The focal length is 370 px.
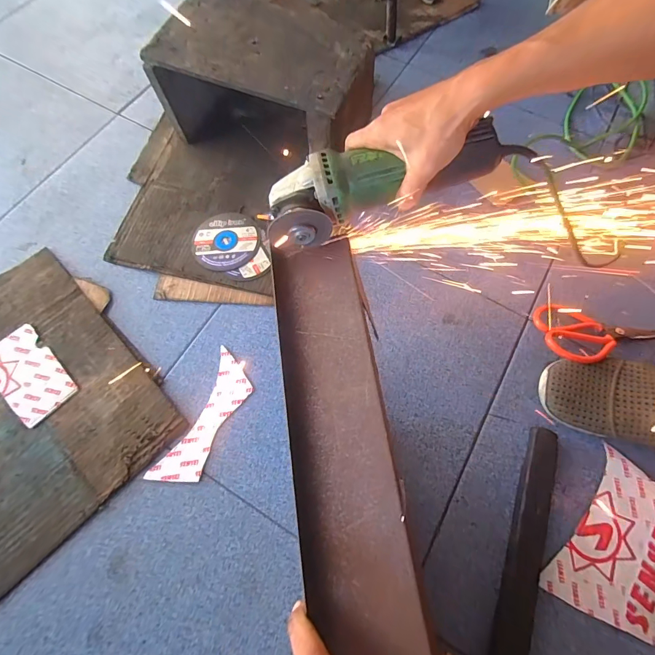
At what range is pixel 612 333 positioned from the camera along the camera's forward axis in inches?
19.60

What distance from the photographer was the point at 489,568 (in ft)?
1.421

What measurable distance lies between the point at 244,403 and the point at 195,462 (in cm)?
8.9

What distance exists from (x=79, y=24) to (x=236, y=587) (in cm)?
109.6

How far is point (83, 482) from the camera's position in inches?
19.26

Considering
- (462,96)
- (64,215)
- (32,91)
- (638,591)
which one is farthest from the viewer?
(32,91)

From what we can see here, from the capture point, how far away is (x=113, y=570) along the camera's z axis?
463 mm

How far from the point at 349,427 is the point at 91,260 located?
503 millimetres

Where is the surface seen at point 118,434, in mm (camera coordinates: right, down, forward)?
(-261, 132, 504)

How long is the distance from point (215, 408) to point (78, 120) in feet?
2.027

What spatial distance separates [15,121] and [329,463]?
85.6 centimetres

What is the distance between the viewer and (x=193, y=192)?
2.044ft

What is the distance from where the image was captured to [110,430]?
506mm

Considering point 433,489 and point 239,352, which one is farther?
point 239,352

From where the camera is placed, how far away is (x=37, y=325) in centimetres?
55.9

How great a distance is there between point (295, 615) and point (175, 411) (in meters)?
0.300

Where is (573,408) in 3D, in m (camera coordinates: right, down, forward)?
(0.309, 0.100, 0.453)

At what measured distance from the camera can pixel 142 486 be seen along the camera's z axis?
1.598 ft

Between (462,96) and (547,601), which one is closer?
(462,96)

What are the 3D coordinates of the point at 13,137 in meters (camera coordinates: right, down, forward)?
(-0.568, -0.349, 0.702)

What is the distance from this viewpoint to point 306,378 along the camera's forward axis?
0.365 metres

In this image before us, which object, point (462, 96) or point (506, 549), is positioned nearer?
point (462, 96)

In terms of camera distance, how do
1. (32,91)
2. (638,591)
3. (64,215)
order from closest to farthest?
(638,591) < (64,215) < (32,91)
